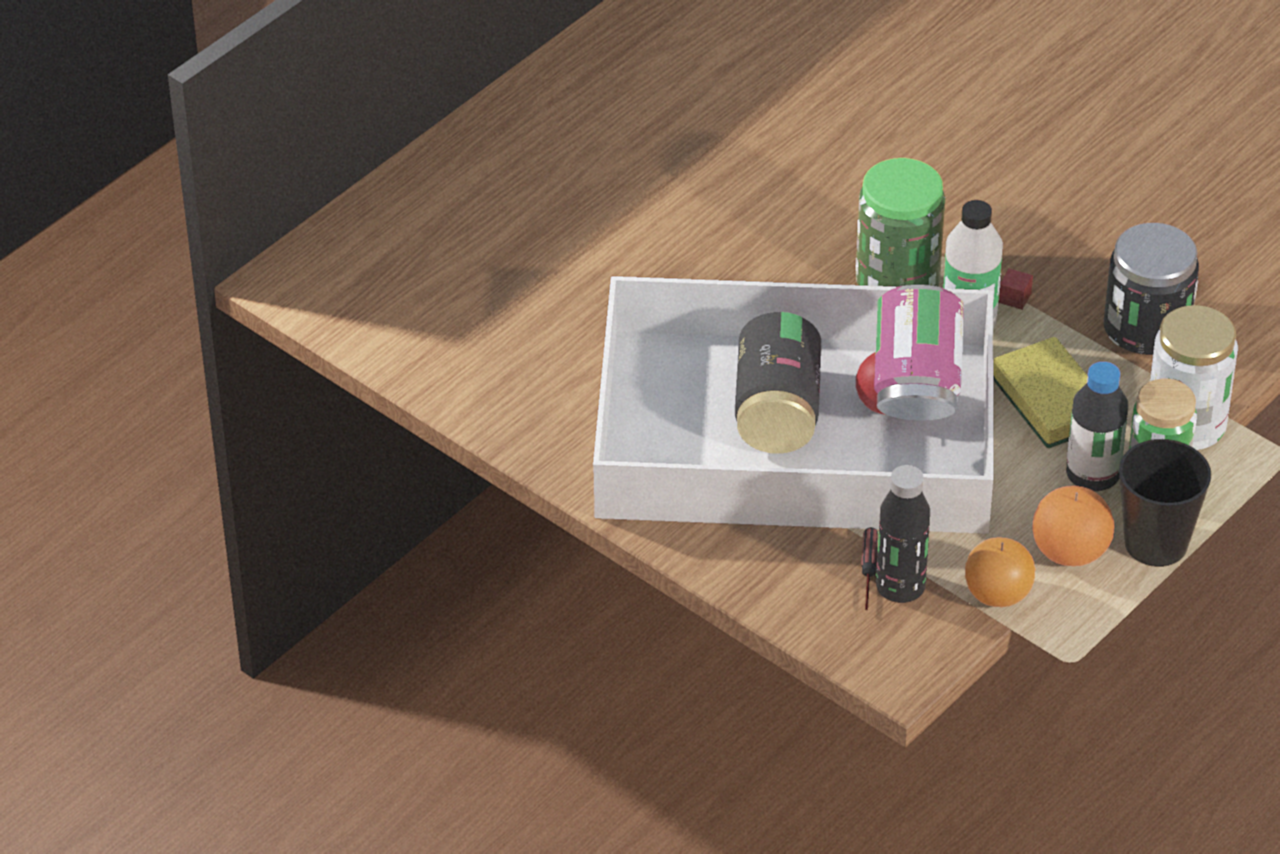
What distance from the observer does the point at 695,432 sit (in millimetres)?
3871

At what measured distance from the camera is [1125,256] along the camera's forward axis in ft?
12.76

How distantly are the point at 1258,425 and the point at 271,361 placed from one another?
1264mm

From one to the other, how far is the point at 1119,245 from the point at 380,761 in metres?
1.05

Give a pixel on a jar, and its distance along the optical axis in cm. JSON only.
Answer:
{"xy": [918, 352], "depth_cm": 376.3}

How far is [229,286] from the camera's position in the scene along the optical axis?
4.03m

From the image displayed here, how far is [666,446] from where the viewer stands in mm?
3858

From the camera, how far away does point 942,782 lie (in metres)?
4.34

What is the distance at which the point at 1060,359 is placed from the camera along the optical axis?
3.90 metres

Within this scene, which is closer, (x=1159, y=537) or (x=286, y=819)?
(x=1159, y=537)

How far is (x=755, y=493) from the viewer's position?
12.326ft

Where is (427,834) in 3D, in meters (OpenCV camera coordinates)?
(-0.233, 0.446, 4.295)

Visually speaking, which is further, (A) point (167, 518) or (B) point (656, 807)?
(A) point (167, 518)

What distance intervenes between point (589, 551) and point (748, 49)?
2.164ft

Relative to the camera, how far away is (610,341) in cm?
387.0

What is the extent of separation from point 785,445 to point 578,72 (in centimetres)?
62.1

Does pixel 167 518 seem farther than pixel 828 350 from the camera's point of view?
Yes

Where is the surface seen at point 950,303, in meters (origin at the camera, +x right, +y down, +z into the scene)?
(0.300, -0.119, 3.788)
